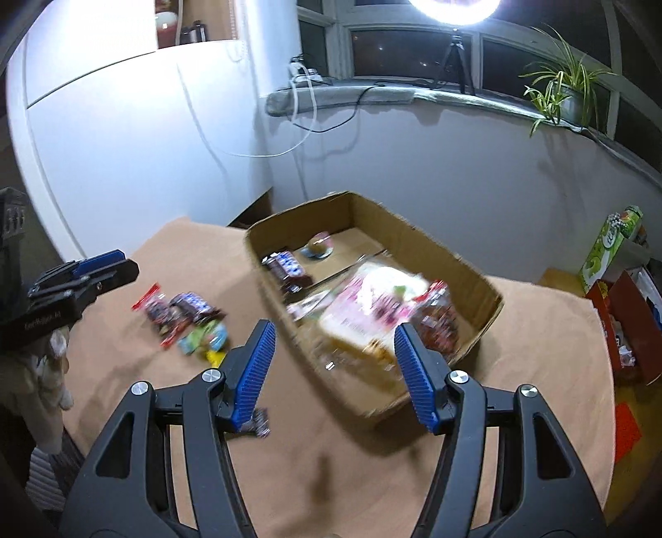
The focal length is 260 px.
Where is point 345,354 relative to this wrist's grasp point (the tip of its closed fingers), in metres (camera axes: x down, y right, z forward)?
(0.044, 0.010, 0.081)

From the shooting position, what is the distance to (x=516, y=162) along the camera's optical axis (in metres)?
0.482

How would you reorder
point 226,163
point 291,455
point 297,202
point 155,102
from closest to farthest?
point 291,455
point 155,102
point 226,163
point 297,202

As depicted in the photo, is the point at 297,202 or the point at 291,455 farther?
the point at 297,202

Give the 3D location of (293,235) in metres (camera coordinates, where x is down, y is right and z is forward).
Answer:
(-0.035, -0.054, 0.350)

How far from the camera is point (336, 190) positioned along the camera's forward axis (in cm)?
76.0

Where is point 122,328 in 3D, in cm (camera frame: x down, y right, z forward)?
(9.9, -30.7, 26.7)

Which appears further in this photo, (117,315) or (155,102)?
(155,102)

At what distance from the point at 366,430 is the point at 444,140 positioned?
2.031 ft

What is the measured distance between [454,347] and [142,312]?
0.392 meters

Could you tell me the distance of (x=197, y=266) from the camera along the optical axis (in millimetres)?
357

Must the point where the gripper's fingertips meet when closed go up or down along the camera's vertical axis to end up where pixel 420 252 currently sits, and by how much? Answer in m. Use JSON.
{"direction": "up", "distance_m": 0.047}

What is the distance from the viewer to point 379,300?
9.15 inches

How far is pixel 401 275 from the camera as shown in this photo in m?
0.256

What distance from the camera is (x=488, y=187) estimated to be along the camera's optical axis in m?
0.559

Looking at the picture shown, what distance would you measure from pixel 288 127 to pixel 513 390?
78.7 centimetres

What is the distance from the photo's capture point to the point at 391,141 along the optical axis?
59.8 cm

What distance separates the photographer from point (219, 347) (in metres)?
0.237

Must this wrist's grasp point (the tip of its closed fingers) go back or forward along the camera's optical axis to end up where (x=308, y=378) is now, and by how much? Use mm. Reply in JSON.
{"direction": "forward", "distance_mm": 94}

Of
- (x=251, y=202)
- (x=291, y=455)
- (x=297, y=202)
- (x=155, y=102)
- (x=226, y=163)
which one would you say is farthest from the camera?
(x=297, y=202)

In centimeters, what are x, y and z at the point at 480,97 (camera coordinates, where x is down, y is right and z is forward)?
(-38.7, 34.9, 43.8)

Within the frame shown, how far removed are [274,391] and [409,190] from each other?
612 millimetres

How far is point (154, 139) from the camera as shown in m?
0.394

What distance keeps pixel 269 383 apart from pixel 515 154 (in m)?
0.687

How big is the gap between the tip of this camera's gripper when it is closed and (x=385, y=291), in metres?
0.121

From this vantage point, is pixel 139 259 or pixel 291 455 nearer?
pixel 291 455

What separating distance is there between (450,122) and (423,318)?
529mm
